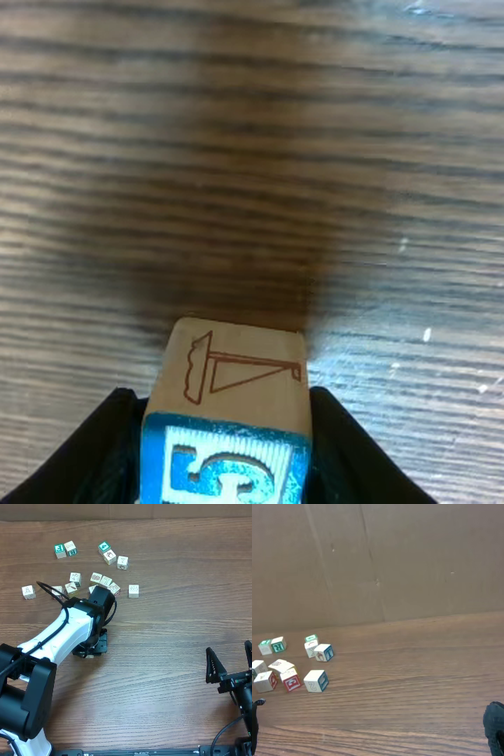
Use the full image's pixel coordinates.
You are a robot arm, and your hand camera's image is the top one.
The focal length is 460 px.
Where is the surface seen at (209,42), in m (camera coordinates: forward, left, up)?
(0.081, 0.008, 0.038)

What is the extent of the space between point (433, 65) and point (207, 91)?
0.039 m

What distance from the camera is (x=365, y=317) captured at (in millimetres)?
102

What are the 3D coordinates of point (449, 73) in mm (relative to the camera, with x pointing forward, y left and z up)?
(81, -34, 31)

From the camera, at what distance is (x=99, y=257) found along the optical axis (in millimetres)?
100

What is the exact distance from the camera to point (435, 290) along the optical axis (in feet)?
0.323

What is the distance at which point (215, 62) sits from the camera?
0.270ft

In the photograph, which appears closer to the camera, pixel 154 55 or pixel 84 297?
pixel 154 55

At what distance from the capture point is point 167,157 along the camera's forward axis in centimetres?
9.0

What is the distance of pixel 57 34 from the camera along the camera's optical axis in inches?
3.19

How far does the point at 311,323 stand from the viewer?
0.103 m

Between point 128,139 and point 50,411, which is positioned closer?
point 128,139

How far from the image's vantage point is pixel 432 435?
0.375 feet

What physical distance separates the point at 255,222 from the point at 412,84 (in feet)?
0.124

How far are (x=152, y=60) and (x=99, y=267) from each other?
1.80 inches

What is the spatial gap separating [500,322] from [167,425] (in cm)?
7.2
